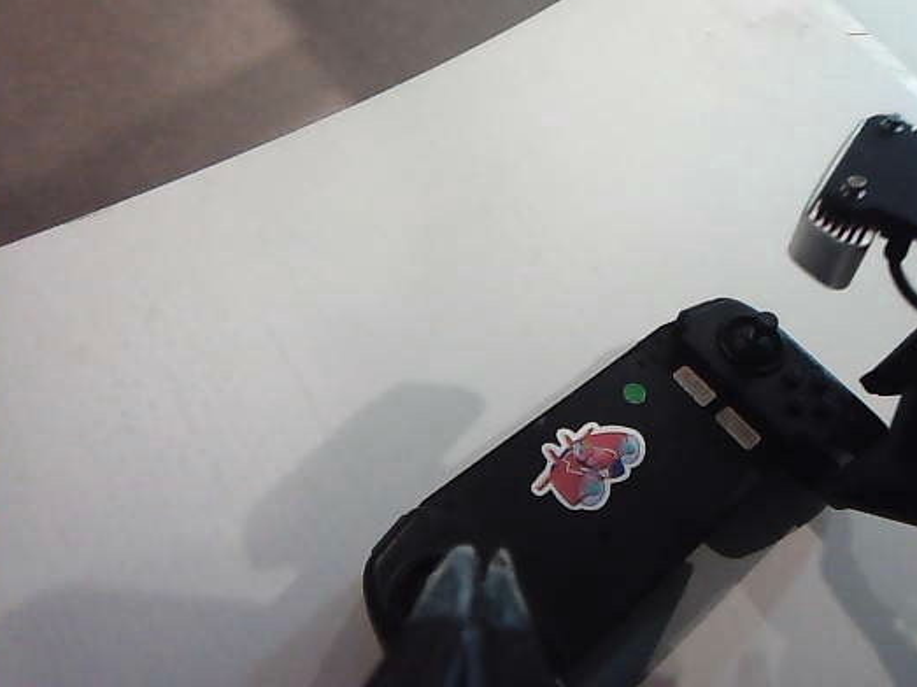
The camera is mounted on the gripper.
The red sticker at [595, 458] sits 32.3 cm from the camera.
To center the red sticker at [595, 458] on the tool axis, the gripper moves 2.3 cm to the right and 14.4 cm down.
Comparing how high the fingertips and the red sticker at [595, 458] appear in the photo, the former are lower.
